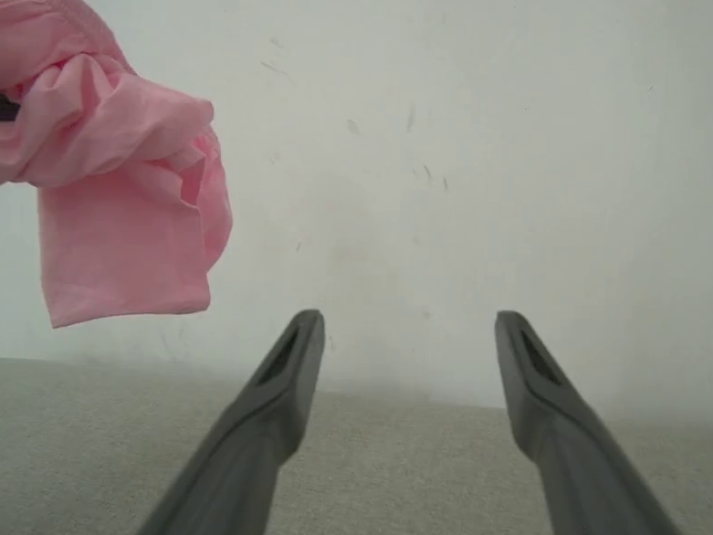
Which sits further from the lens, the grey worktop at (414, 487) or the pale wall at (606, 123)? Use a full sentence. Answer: Between the pale wall at (606, 123) and the grey worktop at (414, 487), the one lying at greater depth is the pale wall.
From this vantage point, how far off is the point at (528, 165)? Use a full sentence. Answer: Along the camera's viewing axis, the point at (528, 165) is 42.1 centimeters out.
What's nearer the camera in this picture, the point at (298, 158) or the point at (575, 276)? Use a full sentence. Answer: Between the point at (575, 276) and the point at (298, 158), the nearer to the camera turns out to be the point at (575, 276).
